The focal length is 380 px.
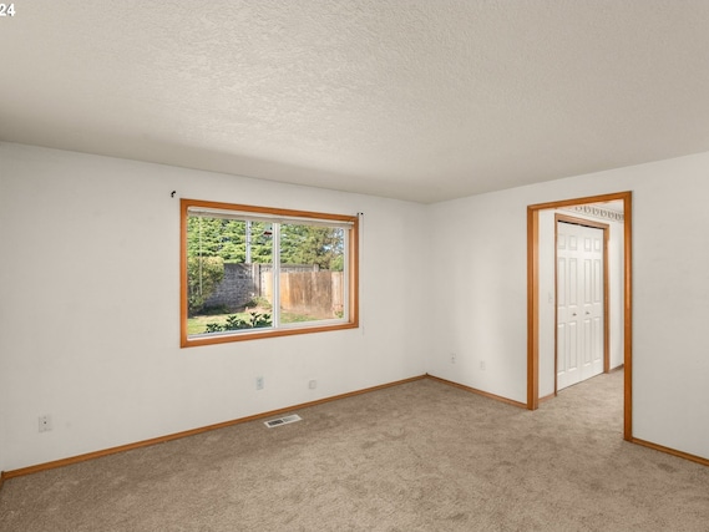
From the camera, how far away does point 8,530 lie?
214cm

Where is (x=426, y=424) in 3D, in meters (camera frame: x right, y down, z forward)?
(0.69, 1.50, 3.59)

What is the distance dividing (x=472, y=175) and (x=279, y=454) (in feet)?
9.81

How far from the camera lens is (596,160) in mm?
3112

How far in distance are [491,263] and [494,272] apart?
11cm

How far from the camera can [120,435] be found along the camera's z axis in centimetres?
306

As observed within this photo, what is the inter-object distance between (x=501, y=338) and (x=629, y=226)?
1.73 meters

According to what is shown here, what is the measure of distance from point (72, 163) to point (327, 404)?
319cm

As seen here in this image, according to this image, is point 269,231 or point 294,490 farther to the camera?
point 269,231

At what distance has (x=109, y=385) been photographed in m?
3.03

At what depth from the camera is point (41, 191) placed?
2811 mm

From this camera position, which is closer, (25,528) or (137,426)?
(25,528)

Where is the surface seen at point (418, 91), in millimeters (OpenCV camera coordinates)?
(325, -889, 1932)

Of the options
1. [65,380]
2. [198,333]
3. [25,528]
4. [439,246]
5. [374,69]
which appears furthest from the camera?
[439,246]

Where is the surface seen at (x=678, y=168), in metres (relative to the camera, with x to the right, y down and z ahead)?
(2.58, -0.77, 3.00)

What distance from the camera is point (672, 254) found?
3.02 meters

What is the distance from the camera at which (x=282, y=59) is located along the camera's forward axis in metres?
1.64

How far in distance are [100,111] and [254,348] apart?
7.74 ft

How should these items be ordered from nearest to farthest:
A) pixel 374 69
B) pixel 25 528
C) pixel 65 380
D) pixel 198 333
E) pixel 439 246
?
pixel 374 69
pixel 25 528
pixel 65 380
pixel 198 333
pixel 439 246

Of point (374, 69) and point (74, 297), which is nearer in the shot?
point (374, 69)

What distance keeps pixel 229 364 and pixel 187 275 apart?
917 millimetres

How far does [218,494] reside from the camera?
8.12 ft

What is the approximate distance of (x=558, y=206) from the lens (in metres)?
3.81
